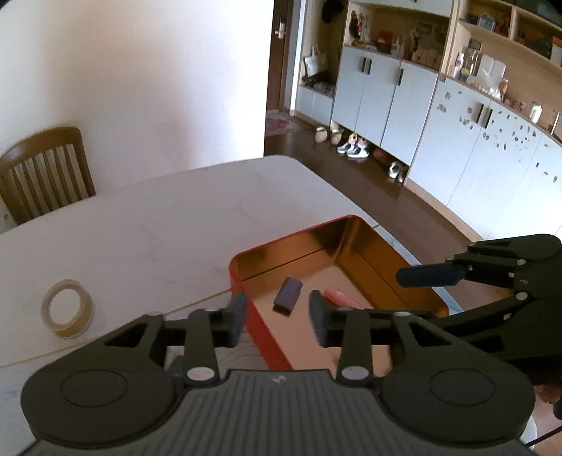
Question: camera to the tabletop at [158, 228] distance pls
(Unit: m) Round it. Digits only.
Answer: 0.37

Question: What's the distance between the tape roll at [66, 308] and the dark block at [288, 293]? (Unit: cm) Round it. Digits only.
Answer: 27

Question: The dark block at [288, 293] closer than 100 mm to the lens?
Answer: no

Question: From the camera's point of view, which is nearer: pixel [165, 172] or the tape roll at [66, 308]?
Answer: tape roll at [66, 308]

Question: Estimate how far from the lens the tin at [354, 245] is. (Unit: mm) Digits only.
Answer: 348

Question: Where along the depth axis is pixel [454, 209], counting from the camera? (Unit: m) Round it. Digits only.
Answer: 1.59

